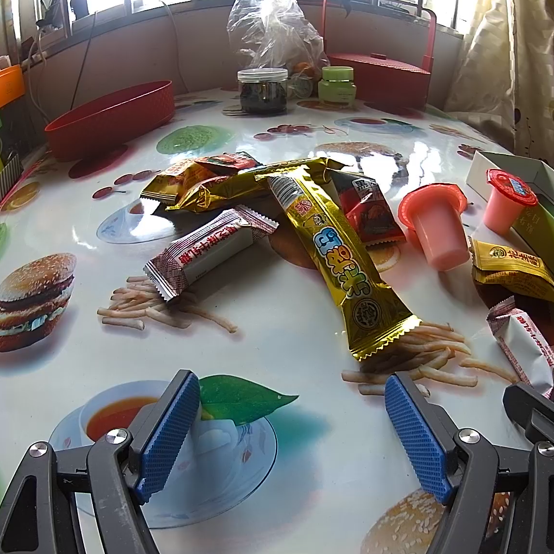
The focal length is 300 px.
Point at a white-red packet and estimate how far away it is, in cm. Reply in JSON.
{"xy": [191, 256], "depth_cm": 14.7}
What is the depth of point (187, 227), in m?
0.187
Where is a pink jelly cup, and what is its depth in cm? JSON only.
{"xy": [430, 210], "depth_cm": 15.4}
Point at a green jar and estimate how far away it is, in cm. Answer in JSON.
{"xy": [336, 85], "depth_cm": 35.8}
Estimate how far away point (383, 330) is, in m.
0.130
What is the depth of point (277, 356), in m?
0.131
